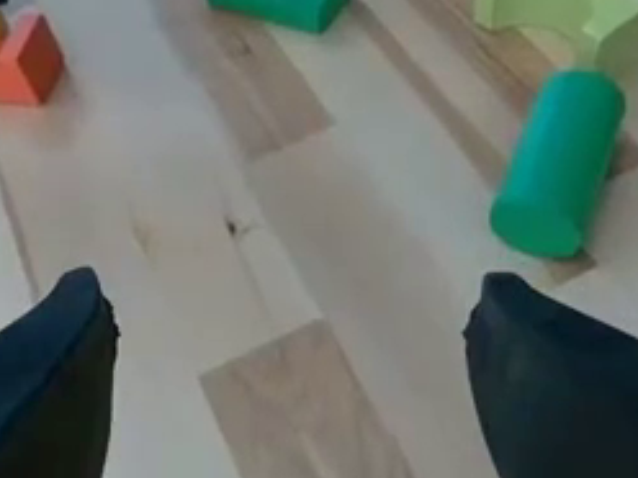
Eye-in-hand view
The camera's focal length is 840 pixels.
Is the width of the green cylinder over 2 inches? Format: JSON Answer: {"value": false}
Horizontal centring check: should the green cylinder move left or right, with the camera held still? Format: JSON Answer: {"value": "left"}
